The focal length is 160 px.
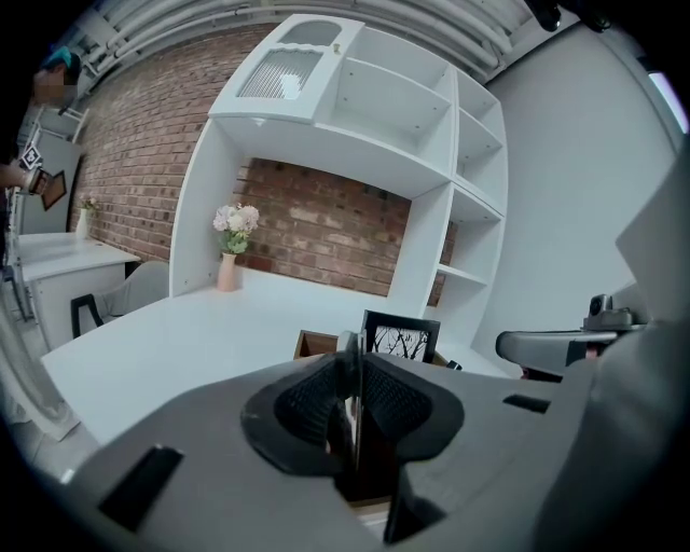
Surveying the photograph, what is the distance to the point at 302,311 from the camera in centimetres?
52.9

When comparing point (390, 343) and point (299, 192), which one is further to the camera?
point (299, 192)

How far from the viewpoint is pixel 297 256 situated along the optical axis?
2.146 feet

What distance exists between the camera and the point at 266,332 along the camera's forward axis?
1.143 ft

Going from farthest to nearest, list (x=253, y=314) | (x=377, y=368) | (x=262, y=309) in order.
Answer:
(x=262, y=309) > (x=253, y=314) > (x=377, y=368)

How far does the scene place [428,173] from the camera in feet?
1.290

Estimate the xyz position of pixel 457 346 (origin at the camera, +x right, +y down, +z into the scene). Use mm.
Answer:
(405, 262, 499)

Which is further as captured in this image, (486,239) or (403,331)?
(486,239)

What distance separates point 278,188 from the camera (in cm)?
59.3

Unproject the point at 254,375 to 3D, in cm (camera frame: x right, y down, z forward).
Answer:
(-4.4, 4.8, 6.4)

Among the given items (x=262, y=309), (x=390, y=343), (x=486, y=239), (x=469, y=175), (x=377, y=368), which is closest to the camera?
(x=377, y=368)

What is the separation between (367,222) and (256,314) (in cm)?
54.5

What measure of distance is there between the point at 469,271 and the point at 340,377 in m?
0.690

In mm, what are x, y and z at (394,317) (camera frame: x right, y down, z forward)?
(60, 54, 197)

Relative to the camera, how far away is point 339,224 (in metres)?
0.660

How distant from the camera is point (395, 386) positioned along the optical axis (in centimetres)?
6.8

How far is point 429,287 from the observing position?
0.430m

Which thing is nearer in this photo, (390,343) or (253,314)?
(390,343)

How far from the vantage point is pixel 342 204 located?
647 mm

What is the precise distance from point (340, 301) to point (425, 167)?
53.7 centimetres

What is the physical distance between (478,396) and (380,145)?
47.7cm

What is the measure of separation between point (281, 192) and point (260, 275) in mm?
346

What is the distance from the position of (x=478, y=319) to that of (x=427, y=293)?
27.9cm
